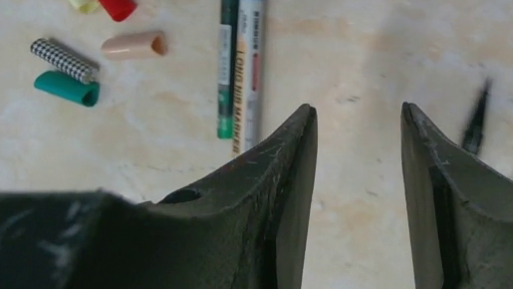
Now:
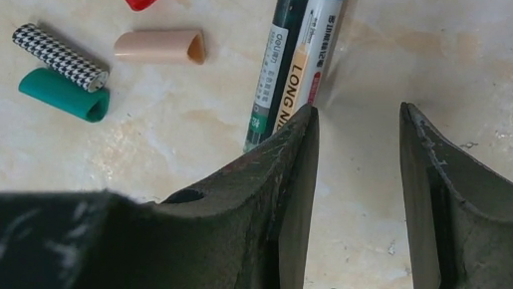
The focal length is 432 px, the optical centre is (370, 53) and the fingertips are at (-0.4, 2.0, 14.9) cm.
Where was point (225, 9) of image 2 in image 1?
[178, 16]
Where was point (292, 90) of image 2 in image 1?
[240, 69]
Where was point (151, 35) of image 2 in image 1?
[127, 38]
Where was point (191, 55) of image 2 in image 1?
[156, 50]
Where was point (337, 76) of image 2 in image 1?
[263, 55]
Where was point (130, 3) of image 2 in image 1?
[113, 17]
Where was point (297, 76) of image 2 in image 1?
[241, 58]
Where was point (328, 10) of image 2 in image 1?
[253, 8]
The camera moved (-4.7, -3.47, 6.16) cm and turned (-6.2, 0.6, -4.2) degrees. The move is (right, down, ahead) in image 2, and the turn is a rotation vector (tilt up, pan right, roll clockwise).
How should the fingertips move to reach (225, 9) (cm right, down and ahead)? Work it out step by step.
In image 1: (178, 16)
Lens distortion: small
Without the rotation = (178, 16) rotated by (6.2, -0.6, 4.2) degrees = (174, -47)
Parallax in y = -47 - 9 = -56 px
Pixels from centre = -47 - 53 = -100 px
Depth = (focal length × move down - pixels from centre × move ahead) / parallax = (432 × (-3.47) - (-100) × 6.16) / (-56) = (-1499.04 - (-616)) / (-56) = -883.04 / (-56) = 15.8 cm
Right of the camera = (x - centre x) × depth / focal length = (225 - 370) × 15.8 / 432 = -5.3 cm
Down from the camera = (y - centre y) × depth / focal length = (9 - 53) × 15.8 / 432 = -1.6 cm
From the fingertips = (right, down, depth) - fingertips = (-5.3, -1.6, 15.8) - (-0.4, 2.0, 14.9) = (-4.9, -3.6, 0.9) cm
Is that point where the fingertips would close? no
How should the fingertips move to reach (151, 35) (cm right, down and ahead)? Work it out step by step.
In image 1: (127, 38)
Lens distortion: small
Without the rotation = (127, 38) rotated by (6.2, -0.6, 4.2) degrees = (122, -28)
Parallax in y = -28 - 35 = -63 px
Pixels from centre = -28 - 53 = -81 px
Depth = (focal length × move down - pixels from centre × move ahead) / parallax = (432 × (-3.47) - (-81) × 6.16) / (-63) = (-1499.04 - (-498.96)) / (-63) = -1000.08 / (-63) = 15.9 cm
Right of the camera = (x - centre x) × depth / focal length = (151 - 370) × 15.9 / 432 = -8.1 cm
Down from the camera = (y - centre y) × depth / focal length = (35 - 53) × 15.9 / 432 = -0.7 cm
From the fingertips = (right, down, depth) - fingertips = (-8.1, -0.7, 15.9) - (-0.4, 2.0, 14.9) = (-7.7, -2.7, 1.0) cm
Is that point where the fingertips would close? no
